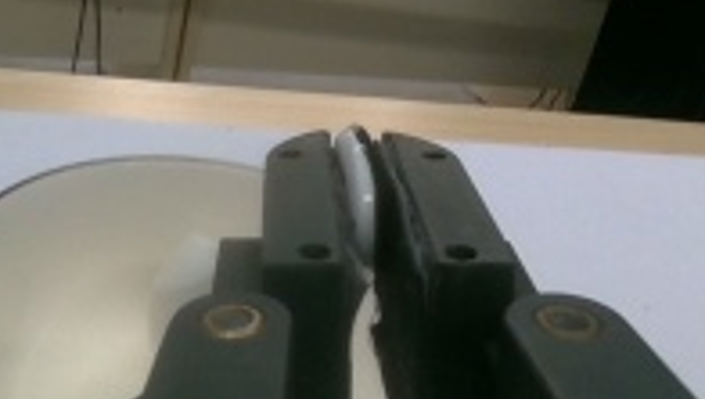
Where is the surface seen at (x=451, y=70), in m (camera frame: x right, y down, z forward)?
(0.218, -0.292, 1.769)

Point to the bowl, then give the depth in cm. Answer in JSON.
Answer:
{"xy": [59, 296], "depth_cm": 18.0}

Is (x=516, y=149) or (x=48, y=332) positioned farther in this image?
(x=516, y=149)

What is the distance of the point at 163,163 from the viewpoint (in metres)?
0.194

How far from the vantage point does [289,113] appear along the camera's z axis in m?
0.474

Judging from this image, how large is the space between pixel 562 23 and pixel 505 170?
1.501 m

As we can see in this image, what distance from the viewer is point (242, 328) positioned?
0.230 ft

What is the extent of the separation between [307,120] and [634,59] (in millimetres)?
1173

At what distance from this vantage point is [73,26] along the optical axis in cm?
133.0

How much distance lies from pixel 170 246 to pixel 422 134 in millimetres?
321

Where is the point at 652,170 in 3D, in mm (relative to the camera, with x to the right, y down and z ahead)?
(180, -18, 489)

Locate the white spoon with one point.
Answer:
(350, 170)

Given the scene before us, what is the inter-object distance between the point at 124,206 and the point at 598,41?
4.567 feet

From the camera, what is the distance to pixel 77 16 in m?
1.323

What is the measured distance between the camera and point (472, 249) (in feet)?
0.269

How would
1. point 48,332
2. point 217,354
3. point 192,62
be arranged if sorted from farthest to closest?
1. point 192,62
2. point 48,332
3. point 217,354

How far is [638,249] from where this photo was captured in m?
0.391

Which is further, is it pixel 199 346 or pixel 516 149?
pixel 516 149

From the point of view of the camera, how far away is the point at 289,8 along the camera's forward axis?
1520mm
